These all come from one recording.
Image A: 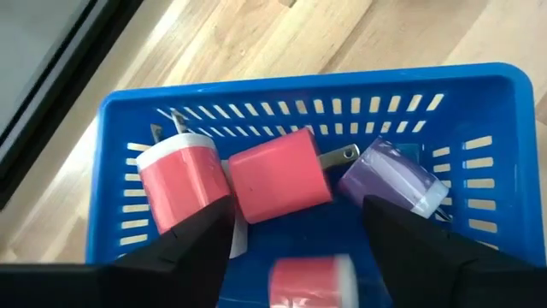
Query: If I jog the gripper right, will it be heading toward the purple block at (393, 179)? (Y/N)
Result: Y
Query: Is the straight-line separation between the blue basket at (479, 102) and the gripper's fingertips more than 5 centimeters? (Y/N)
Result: Y
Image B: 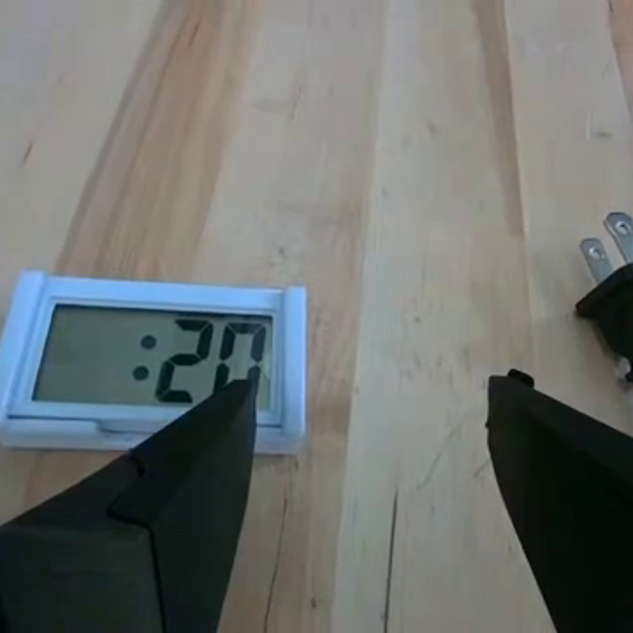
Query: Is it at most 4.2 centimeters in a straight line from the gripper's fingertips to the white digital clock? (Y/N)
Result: N
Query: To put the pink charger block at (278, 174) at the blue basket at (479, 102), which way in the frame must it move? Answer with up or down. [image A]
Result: up
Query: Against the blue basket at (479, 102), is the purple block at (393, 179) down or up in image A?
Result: down
